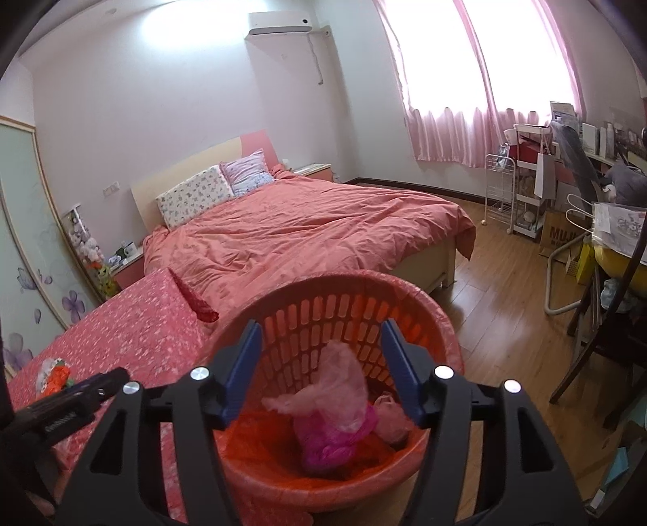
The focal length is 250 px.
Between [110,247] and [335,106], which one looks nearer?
[110,247]

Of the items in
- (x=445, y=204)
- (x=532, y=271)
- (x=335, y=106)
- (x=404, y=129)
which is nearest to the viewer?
(x=445, y=204)

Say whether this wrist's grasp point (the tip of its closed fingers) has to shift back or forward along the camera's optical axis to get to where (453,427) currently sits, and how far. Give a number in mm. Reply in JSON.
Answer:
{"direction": "back", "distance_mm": 76}

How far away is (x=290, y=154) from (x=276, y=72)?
103.1cm

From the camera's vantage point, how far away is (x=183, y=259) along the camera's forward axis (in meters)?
1.218

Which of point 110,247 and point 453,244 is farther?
point 110,247

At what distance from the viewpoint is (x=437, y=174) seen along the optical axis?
2.188m

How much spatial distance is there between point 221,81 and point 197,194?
4.133 feet

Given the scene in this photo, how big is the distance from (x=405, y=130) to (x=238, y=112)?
68.36 inches

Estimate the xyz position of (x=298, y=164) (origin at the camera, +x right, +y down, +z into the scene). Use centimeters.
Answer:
(-27.1, -115.9, 270.2)

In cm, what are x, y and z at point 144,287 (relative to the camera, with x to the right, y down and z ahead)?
(-38.5, 4.8, 43.7)

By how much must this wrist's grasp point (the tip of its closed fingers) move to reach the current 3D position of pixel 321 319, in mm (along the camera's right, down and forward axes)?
(-2, 44, 232)

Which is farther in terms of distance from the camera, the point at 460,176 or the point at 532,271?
the point at 460,176

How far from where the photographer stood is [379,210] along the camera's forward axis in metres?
1.084

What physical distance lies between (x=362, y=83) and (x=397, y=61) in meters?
0.625

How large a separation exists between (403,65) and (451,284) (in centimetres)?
208.3

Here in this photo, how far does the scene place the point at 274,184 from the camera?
6.893 feet

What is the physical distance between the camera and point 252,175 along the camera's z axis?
218.5 centimetres

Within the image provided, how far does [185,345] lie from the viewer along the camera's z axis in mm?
313

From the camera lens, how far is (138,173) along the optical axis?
5.791 ft

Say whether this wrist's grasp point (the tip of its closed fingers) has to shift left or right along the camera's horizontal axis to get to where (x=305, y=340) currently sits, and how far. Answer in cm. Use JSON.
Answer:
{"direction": "left", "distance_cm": 2.6}

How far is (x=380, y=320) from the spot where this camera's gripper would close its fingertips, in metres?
0.215

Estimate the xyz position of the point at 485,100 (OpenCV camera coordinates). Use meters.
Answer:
(1.295, -1.302, 1.320)

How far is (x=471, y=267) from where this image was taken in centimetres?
129.8

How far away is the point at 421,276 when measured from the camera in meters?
1.039

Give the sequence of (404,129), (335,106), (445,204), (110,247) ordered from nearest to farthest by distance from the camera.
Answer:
1. (445,204)
2. (110,247)
3. (404,129)
4. (335,106)

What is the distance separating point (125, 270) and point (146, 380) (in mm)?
2071
